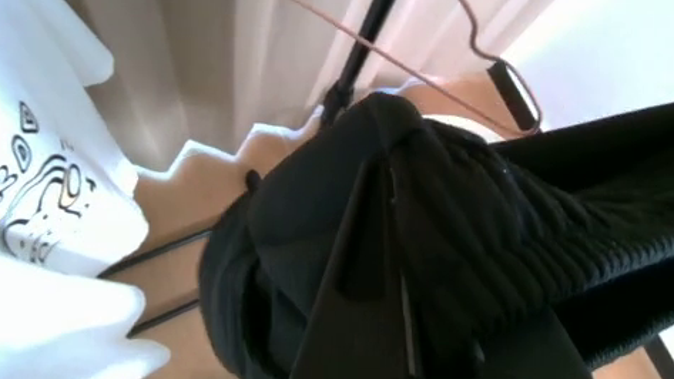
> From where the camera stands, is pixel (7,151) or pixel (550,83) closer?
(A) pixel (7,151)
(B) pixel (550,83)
A
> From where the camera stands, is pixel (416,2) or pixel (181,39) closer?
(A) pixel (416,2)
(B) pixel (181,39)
B
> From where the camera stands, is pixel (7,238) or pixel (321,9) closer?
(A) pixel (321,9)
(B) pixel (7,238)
B
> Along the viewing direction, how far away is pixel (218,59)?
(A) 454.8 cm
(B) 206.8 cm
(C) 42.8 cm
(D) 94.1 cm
D
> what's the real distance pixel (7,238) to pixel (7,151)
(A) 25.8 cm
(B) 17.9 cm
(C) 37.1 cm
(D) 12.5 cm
D
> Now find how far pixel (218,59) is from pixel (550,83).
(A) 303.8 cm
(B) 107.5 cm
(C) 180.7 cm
B
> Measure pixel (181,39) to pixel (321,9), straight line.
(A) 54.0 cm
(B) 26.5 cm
B
